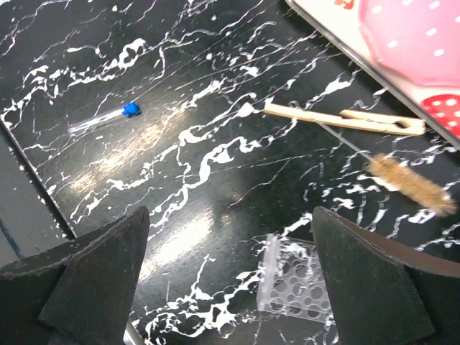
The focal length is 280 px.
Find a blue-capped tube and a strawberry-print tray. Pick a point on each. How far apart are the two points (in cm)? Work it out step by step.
Blue-capped tube: pixel (130, 109), depth ≈ 33.0 cm
Strawberry-print tray: pixel (424, 84), depth ≈ 30.1 cm
Gap across the image ≈ 32.8 cm
Depth gap = 33.0 − 30.1 = 2.9 cm
Distance = √(gap across the image² + depth gap²) = √(32.8² + 2.9²) = 32.9 cm
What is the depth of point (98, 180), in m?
0.34
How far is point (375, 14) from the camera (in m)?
0.32
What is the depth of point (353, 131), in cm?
32.5
